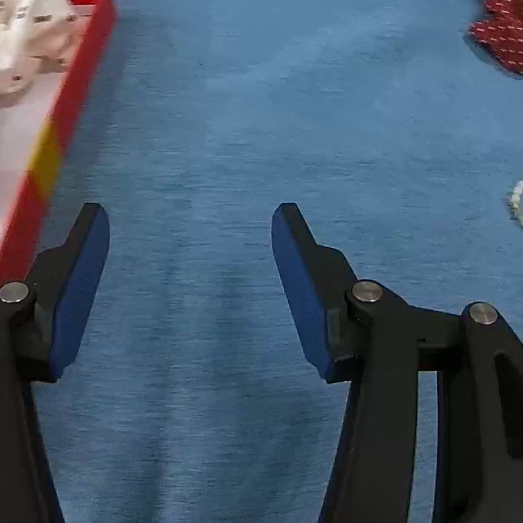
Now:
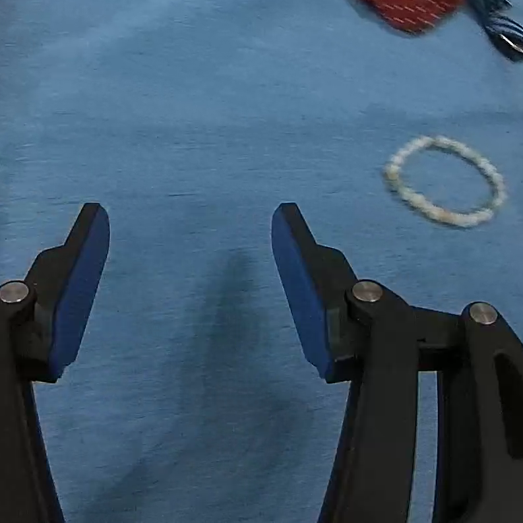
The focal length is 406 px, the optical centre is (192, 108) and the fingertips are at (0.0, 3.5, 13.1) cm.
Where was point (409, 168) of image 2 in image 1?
out of view
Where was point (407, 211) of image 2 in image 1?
out of view
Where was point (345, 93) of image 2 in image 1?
[472, 131]
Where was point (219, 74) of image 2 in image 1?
[369, 112]
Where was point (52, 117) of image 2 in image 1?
[222, 148]
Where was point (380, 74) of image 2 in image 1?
[499, 113]
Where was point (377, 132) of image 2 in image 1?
[500, 166]
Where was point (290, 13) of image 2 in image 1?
[422, 56]
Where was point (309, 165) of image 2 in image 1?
[448, 195]
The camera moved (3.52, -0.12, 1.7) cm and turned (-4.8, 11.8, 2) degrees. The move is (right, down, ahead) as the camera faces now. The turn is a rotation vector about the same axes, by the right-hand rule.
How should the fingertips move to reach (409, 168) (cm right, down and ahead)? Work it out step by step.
Same point in image 1: out of view, so can't triangulate
Depth by eye ≈ 16.1 cm
Right of the camera ≈ 9.7 cm
Down from the camera ≈ 2.7 cm
From the fingertips = (right, down, depth) - fingertips = (9.7, 2.7, 16.1) - (0.0, 3.5, 13.1) = (9.7, -0.8, 3.0) cm
Between the fingers? no
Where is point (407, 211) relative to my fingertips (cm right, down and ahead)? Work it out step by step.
Same point in image 1: out of view, so can't triangulate
Depth by eye ≈ 14.9 cm
Right of the camera ≈ 9.0 cm
Down from the camera ≈ 4.3 cm
From the fingertips = (right, down, depth) - fingertips = (9.0, 4.3, 14.9) - (0.0, 3.5, 13.1) = (9.0, 0.8, 1.8) cm
Between the fingers? no
